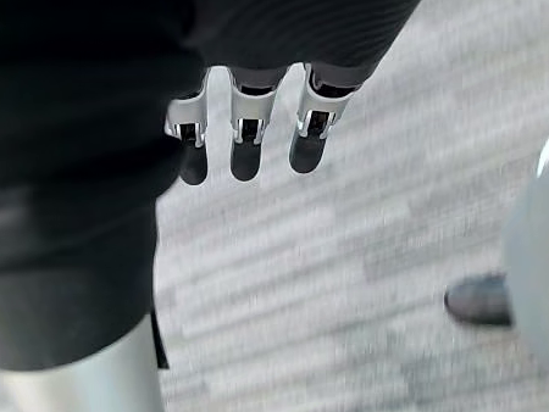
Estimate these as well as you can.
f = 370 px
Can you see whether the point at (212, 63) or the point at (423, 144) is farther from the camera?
point at (423, 144)
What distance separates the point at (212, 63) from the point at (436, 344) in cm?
58.2
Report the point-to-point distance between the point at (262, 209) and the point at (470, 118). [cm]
33.9
